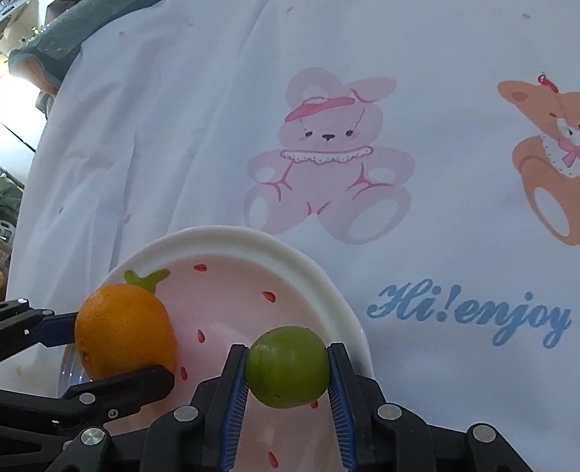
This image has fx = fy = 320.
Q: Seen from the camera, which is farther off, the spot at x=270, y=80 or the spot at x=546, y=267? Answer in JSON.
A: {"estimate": "spot at x=270, y=80"}
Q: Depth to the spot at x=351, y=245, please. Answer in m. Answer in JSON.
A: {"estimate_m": 0.163}
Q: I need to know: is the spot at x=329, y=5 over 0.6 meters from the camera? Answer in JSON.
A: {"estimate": false}
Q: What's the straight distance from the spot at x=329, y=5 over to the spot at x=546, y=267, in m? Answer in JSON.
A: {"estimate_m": 0.347}
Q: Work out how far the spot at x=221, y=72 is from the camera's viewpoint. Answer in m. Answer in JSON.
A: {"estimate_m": 0.288}
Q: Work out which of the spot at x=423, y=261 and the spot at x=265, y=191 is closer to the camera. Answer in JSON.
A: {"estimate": "spot at x=423, y=261"}
